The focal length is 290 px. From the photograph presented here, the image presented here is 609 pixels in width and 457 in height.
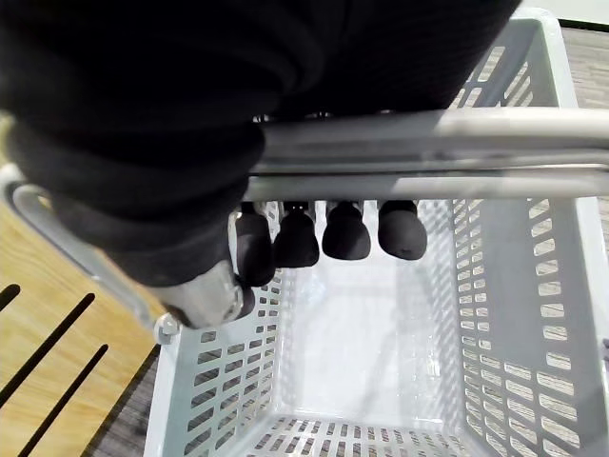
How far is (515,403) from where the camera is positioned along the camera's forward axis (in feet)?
0.710

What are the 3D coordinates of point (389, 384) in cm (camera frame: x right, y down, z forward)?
(10.5, 16.4, 32.5)

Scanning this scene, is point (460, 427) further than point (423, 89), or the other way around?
point (460, 427)

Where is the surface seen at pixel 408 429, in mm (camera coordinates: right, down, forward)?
(118, 202, 305)

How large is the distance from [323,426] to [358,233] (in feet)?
0.891

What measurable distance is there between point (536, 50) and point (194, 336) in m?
0.301

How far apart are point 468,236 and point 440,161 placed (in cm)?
27.4

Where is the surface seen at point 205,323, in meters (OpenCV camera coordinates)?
(-0.030, 0.027, 0.093)

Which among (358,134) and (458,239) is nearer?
(358,134)

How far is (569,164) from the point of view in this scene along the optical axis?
0.075 m

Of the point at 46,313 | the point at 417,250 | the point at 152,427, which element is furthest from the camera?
the point at 46,313

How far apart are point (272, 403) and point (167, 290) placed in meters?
0.306

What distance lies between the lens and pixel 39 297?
1.251 ft

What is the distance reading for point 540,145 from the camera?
0.234ft

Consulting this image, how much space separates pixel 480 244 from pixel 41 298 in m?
0.538

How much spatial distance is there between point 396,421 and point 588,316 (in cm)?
23.0

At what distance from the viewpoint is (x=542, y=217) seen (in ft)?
0.614

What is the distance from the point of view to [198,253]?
6.8cm

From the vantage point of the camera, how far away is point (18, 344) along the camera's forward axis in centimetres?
36.5

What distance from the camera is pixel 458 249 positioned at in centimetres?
33.4

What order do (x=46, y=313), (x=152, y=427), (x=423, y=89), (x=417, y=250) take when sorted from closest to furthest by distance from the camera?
1. (x=423, y=89)
2. (x=417, y=250)
3. (x=152, y=427)
4. (x=46, y=313)

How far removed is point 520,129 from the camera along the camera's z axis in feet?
0.228

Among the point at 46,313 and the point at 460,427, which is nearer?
the point at 460,427
